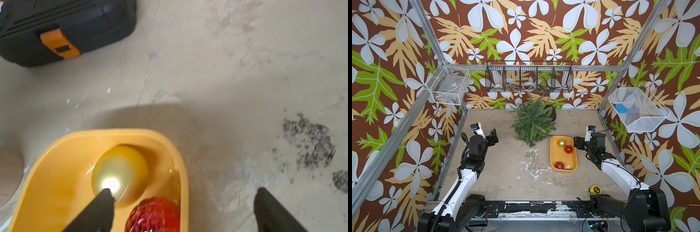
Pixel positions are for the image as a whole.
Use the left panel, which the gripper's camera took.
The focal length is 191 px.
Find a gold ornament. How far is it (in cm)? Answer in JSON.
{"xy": [120, 171], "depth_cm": 18.4}
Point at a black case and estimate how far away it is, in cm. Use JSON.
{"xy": [62, 15], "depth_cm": 30.0}
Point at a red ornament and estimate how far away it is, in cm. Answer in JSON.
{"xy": [152, 224], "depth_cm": 16.0}
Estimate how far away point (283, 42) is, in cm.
26.9
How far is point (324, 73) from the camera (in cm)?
23.7
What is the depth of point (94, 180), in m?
0.186
